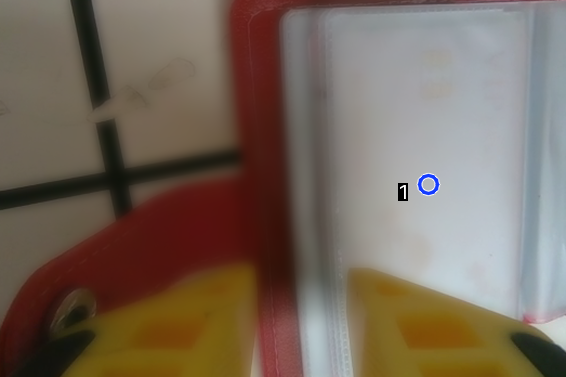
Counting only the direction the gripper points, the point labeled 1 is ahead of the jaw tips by 2.4cm.
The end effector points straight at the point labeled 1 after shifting 3.3cm to the right and 1.1cm up.
